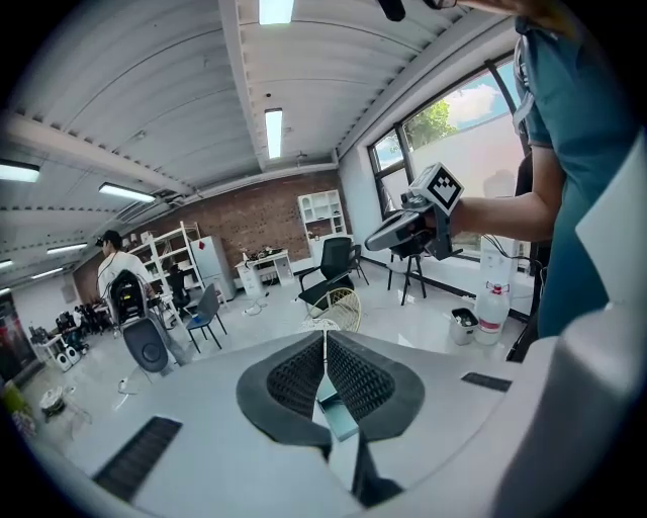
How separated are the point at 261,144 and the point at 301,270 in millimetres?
4584

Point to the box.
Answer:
(340, 416)

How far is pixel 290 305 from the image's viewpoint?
3680 mm

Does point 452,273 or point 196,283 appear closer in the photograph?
point 452,273

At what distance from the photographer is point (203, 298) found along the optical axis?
2138 mm

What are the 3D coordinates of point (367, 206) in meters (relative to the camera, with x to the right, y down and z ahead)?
(1.453, -1.687, 4.970)

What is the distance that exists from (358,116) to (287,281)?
5.522 m

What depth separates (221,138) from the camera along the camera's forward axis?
263.5cm

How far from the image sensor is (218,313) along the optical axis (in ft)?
12.630

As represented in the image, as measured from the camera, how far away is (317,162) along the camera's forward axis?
5.524 meters

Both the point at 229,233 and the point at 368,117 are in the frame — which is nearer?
the point at 368,117

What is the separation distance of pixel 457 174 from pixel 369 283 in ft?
10.586

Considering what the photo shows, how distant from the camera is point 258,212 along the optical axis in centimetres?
534.2

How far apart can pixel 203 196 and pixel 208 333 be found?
444.6 centimetres

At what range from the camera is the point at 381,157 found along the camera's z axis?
408.8 centimetres

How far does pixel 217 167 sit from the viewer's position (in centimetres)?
385.4

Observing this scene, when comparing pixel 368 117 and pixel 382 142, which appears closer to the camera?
pixel 368 117

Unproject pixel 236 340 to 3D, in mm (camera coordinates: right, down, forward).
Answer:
(-1785, 1697, 2596)
